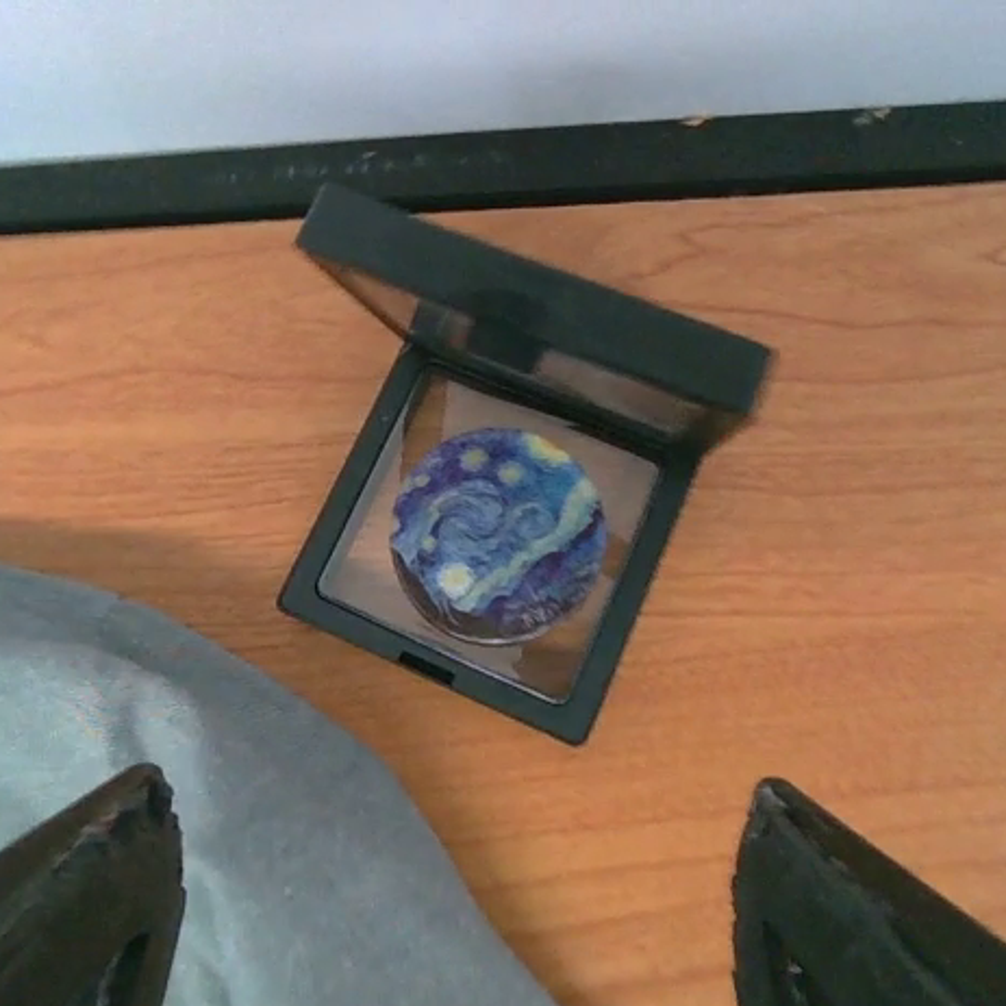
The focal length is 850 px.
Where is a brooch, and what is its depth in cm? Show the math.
Position in the image: (498, 539)
Edges: (432, 624), (562, 452)
Apparent size = √((562 - 432)² + (624 - 452)²) = 216 px
Real size ≈ 4.4 cm
Depth = focal length · real size / apparent size = 850 · 4.4 / 216 = 17.3 cm
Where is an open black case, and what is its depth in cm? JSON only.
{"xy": [520, 283], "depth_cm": 11.5}
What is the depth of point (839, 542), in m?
0.180
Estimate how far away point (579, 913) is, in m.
0.167
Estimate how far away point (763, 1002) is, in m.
0.087
